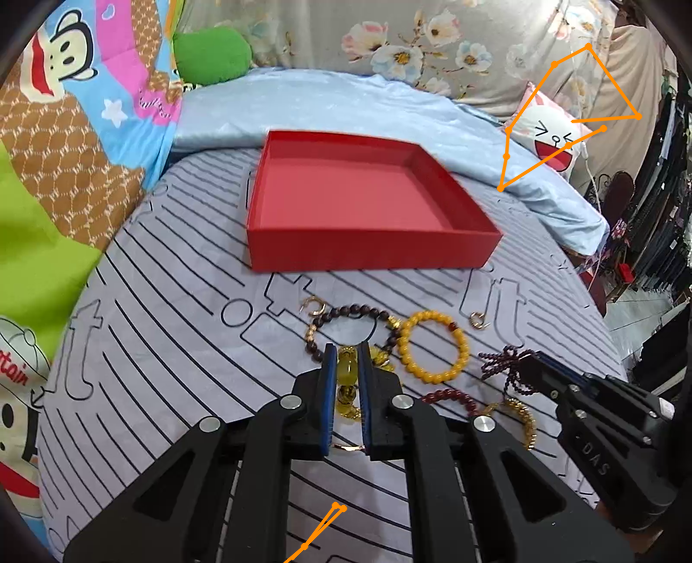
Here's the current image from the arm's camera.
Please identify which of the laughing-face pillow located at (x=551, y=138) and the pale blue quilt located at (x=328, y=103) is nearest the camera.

The pale blue quilt.

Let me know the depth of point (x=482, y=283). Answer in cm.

26 centimetres.

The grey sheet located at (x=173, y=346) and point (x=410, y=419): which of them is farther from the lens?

The grey sheet located at (x=173, y=346).

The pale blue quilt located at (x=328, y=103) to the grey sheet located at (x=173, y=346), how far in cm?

59 centimetres.

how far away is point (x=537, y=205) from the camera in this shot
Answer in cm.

48 centimetres.

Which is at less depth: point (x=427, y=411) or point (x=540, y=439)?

Point (x=427, y=411).

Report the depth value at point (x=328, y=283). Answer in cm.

22 centimetres.

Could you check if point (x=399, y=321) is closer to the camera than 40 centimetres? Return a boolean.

True

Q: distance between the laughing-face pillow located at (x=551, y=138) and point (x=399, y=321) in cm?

115 centimetres.

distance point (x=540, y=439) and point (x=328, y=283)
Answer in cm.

24 centimetres.

